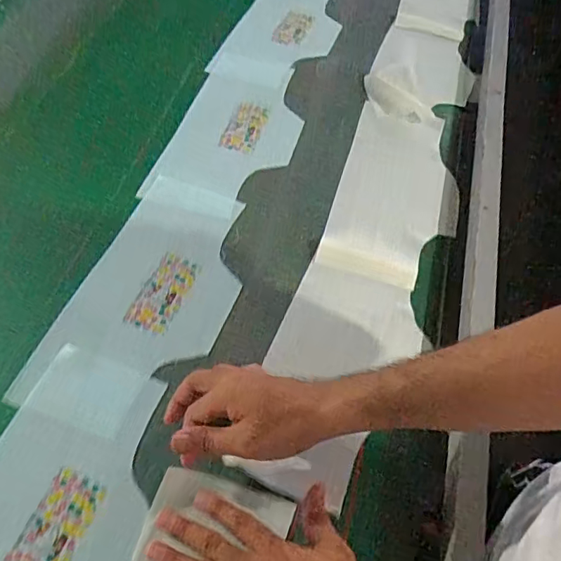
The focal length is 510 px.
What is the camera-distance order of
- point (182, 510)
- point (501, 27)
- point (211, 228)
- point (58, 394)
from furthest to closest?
point (501, 27), point (211, 228), point (58, 394), point (182, 510)

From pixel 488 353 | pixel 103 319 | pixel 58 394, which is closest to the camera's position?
pixel 488 353

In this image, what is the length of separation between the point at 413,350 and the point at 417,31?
63.4 centimetres

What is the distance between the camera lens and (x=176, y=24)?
1.054 meters

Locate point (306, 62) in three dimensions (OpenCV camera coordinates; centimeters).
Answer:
(4.3, -35.7, 83.5)

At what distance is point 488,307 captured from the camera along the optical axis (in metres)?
0.846

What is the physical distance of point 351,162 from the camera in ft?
2.281

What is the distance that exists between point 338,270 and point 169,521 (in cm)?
31.6

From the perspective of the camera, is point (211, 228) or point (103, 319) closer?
point (103, 319)

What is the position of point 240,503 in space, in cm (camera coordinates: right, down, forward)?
(-3.5, 19.9, 45.4)

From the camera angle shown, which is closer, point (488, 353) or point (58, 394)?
point (488, 353)

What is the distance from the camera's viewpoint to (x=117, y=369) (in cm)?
52.9

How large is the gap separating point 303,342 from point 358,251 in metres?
0.130

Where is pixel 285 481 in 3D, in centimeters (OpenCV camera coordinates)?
(0.4, 18.5, 46.9)

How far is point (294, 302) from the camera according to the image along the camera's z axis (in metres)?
0.580

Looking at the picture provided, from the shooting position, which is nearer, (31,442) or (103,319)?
(31,442)

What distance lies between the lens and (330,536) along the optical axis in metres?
0.429

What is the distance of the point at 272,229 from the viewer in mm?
638

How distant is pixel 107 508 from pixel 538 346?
1.257ft

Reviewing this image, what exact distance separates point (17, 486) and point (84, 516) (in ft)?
0.222

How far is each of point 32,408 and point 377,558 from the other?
0.347 metres

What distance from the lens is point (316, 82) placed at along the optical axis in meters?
0.810

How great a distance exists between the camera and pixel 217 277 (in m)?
0.595
